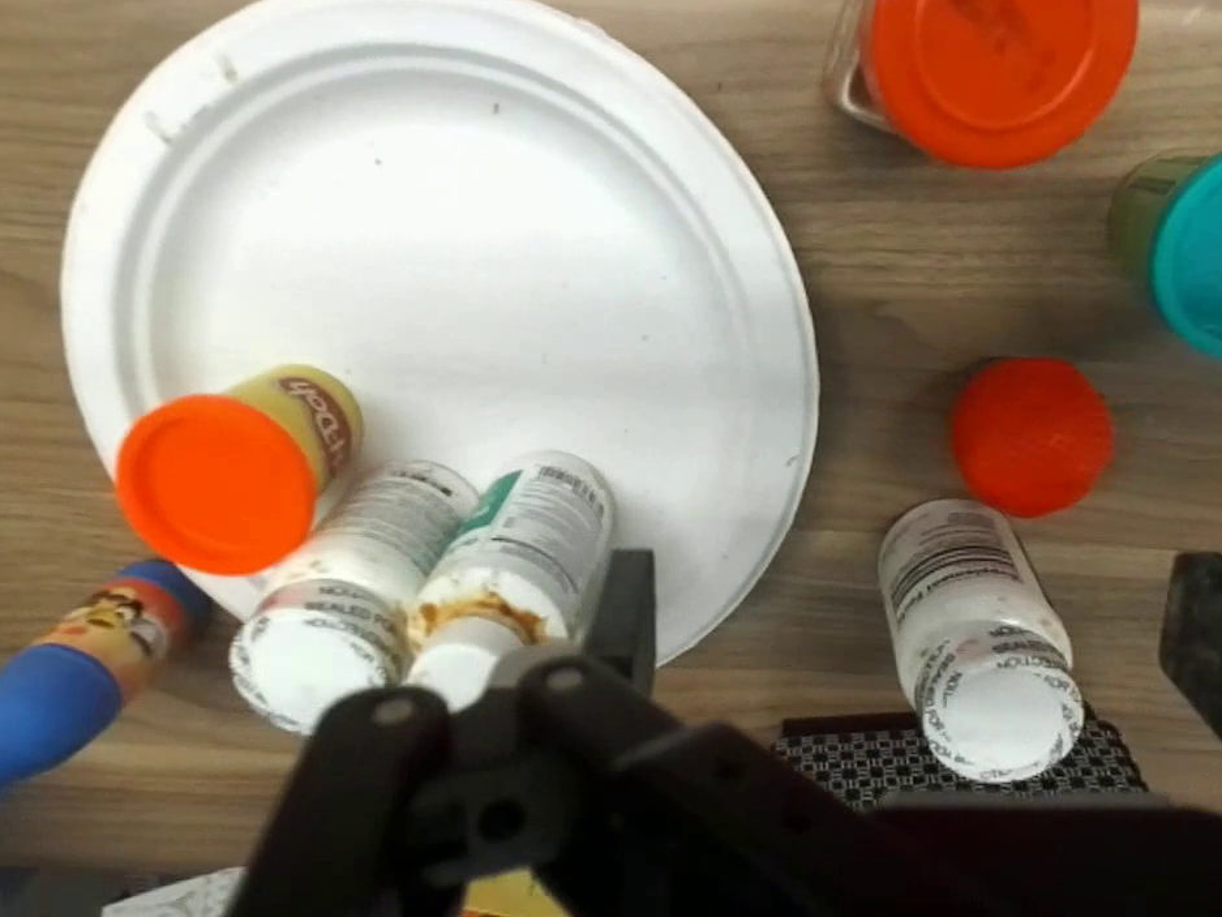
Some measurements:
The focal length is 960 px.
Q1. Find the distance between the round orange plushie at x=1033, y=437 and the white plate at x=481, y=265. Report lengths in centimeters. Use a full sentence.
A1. In the real scene, the round orange plushie at x=1033, y=437 and the white plate at x=481, y=265 are separated by 16.4 cm, point to point.

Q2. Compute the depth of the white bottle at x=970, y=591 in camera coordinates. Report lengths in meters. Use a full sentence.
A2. The camera is separated from the white bottle at x=970, y=591 by 0.249 m.

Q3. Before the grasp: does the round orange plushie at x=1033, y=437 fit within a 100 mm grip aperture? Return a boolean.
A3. true

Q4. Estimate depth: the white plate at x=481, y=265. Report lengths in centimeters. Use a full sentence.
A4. The white plate at x=481, y=265 appears at a camera distance of 28.1 cm.

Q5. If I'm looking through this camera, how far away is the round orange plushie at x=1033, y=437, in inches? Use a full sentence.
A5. From the viewpoint of this photo, the round orange plushie at x=1033, y=437 is 10.0 in away.

